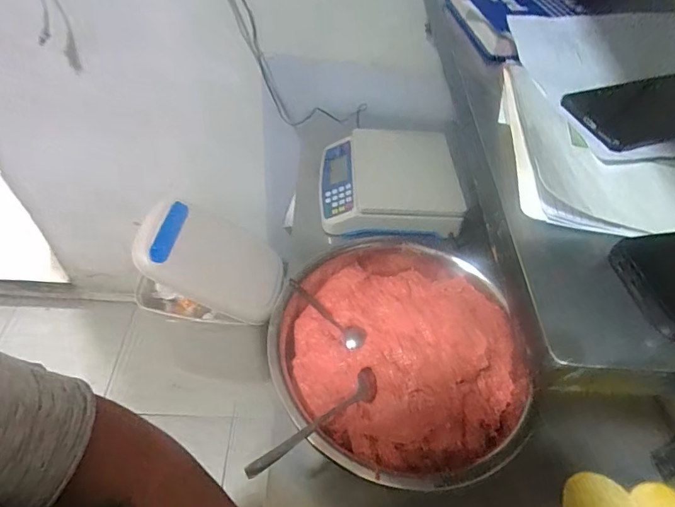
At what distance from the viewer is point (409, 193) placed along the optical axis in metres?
0.870

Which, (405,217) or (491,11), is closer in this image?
(491,11)

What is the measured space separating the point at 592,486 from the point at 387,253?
1.175 feet

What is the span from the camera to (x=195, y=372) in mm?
1349

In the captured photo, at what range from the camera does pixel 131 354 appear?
135.5 cm

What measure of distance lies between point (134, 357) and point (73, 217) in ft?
1.502

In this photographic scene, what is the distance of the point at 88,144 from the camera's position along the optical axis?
1.059m

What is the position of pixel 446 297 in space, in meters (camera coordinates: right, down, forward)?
(0.123, 0.050, 0.491)

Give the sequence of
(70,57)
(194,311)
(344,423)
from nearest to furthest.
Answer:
(344,423), (70,57), (194,311)

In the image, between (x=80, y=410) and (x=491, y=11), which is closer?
(x=80, y=410)

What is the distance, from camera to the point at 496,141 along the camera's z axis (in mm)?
422

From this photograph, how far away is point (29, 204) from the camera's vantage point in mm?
1213

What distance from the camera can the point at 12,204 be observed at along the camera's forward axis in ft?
7.263

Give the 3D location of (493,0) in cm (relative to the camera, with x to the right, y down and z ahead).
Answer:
(19.9, -32.1, 55.3)

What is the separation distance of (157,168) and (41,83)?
0.959 ft

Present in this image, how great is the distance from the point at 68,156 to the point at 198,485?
1.010 meters

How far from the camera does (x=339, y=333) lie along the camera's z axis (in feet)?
1.596

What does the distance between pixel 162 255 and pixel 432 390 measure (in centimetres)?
69.4

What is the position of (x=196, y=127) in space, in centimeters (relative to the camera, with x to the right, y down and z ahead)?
(-33.6, -29.8, 103.3)

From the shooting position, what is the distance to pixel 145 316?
1338mm

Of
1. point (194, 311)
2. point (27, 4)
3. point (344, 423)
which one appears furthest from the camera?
point (194, 311)

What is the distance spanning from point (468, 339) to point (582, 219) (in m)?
0.174

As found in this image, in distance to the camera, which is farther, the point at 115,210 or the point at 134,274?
the point at 134,274
